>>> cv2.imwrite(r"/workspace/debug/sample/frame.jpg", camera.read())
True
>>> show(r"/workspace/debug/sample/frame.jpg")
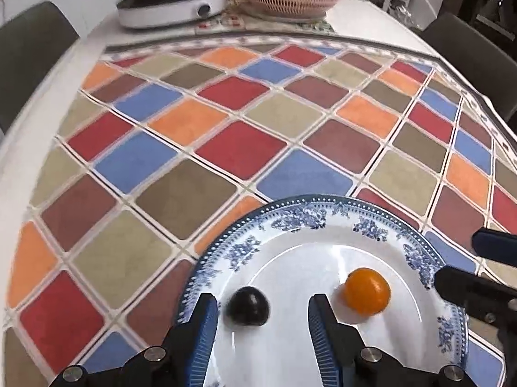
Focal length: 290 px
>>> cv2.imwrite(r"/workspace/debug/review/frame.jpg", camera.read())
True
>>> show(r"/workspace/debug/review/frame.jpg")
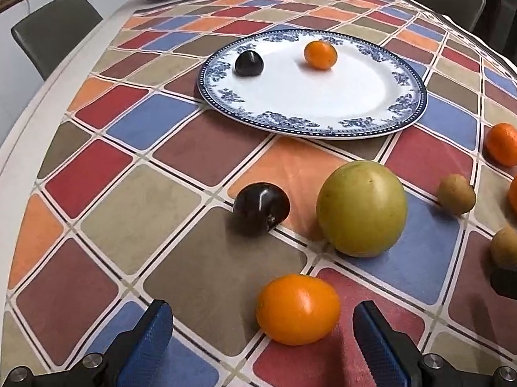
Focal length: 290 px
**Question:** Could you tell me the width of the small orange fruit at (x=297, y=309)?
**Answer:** Just about 3.8 centimetres.

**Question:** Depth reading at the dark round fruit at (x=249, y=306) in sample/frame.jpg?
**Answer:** It's roughly 17.3 centimetres from the lens.

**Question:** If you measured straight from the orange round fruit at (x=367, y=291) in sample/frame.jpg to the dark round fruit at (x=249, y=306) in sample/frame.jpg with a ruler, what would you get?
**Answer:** 7.9 centimetres

